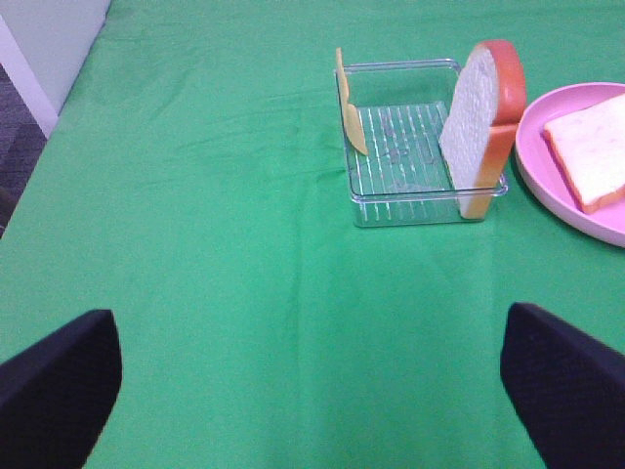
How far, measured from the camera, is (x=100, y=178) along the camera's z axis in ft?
1.632

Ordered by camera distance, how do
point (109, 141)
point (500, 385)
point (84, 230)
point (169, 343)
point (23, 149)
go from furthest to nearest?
1. point (23, 149)
2. point (109, 141)
3. point (84, 230)
4. point (169, 343)
5. point (500, 385)

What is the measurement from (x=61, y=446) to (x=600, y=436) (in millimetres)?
100

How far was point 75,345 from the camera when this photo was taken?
0.099 meters

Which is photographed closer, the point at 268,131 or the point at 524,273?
the point at 524,273

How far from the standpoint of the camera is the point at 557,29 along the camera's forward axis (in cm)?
63.9

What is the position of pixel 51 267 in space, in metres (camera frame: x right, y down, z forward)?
(-0.229, 0.048, 0.430)

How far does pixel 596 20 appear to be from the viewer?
0.650 metres

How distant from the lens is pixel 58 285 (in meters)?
0.418

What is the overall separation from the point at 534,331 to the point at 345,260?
1.045ft

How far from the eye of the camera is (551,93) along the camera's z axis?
503 millimetres

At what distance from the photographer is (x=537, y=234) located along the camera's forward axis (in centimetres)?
43.5

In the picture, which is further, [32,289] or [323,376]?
[32,289]

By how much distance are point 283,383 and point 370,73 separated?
0.353 meters

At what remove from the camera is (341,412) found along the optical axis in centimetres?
34.3

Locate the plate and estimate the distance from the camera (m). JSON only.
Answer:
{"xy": [547, 165], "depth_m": 0.482}

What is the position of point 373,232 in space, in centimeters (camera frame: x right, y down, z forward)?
(5.8, 1.7, 44.2)

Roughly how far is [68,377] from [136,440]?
0.919ft
